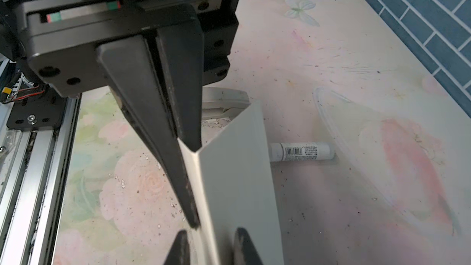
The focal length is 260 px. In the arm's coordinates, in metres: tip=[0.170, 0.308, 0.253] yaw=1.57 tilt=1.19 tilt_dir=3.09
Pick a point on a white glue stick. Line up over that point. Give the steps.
White glue stick: pixel (309, 150)
Spot straight below the gripper: (205, 243)
Gap right in the image ≈ 0.183 m
Gap up in the image ≈ 0.169 m
Image right, in the arm's axes = (cos(yaw), sin(yaw)) = (cos(1.57), sin(1.57)) = (0.001, 1.000)
Image up, in the arm's axes = (-sin(yaw), cos(yaw)) = (-1.000, 0.001)
Move = gap right × image right + gap up × image up = 0.183 × (0.001, 1.000) + 0.169 × (-1.000, 0.001) = (-0.169, 0.183) m
Goal = tip + move = (0.170, 0.308) + (-0.169, 0.183) = (0.001, 0.491) m
Distance to move = √((-0.169)² + 0.183²) = 0.249 m
Lined up before the move (within 0.02 m)? 0.249 ≥ 0.02, so no
